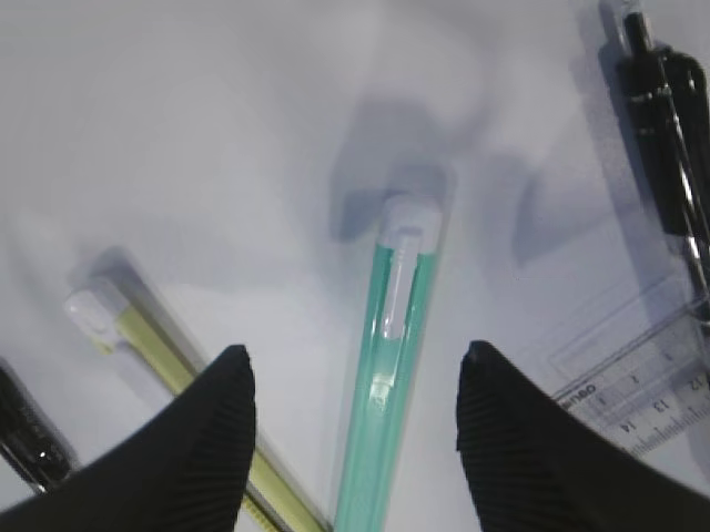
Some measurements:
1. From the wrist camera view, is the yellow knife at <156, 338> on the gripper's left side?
yes
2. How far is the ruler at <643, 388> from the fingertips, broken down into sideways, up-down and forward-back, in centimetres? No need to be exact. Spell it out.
right by eight centimetres, down by two centimetres, forward by one centimetre
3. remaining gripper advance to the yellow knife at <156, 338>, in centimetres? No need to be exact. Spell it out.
four centimetres
